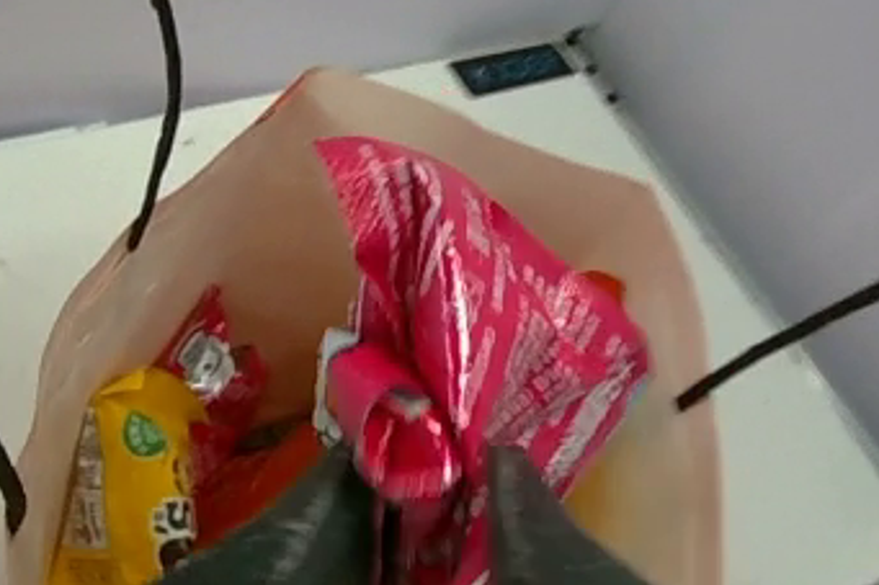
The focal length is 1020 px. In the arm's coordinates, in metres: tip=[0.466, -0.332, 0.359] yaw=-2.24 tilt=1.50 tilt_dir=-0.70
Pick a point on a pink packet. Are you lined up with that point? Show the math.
Pink packet: at (478, 323)
Spot straight below the gripper: (426, 466)
Offset right in the picture ≈ 0.000 m
Offset up in the picture ≈ 0.014 m
Picture right, in the arm's axes = (cos(yaw), sin(yaw)) = (cos(-2.24), sin(-2.24)) = (-0.620, -0.784)
Picture up, in the arm's axes = (-sin(yaw), cos(yaw)) = (0.784, -0.620)
Move = offset right × picture right + offset up × picture up = 0.000 × (-0.620, -0.784) + 0.014 × (0.784, -0.620) = (0.011, -0.009) m
Target = tip + move = (0.466, -0.332) + (0.011, -0.009) = (0.477, -0.341) m
Length of the move = √(0.011² + (-0.009)²) = 0.014 m
Lined up (within 0.02 m)? 0.014 < 0.02, so yes
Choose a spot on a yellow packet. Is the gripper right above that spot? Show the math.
Yellow packet: at (132, 478)
Spot straight below the gripper: (426, 466)
Offset right in the picture ≈ -0.031 m
Offset up in the picture ≈ 0.062 m
Picture right, in the arm's axes = (cos(yaw), sin(yaw)) = (cos(-2.24), sin(-2.24)) = (-0.620, -0.784)
Picture up, in the arm's axes = (-sin(yaw), cos(yaw)) = (0.784, -0.620)
Move = offset right × picture right + offset up × picture up = -0.031 × (-0.620, -0.784) + 0.062 × (0.784, -0.620) = (0.068, -0.014) m
Target = tip + move = (0.466, -0.332) + (0.068, -0.014) = (0.534, -0.346) m
Length of the move = √(0.068² + (-0.014)²) = 0.069 m
Lined up (within 0.02 m)? 0.069 ≥ 0.02, so no
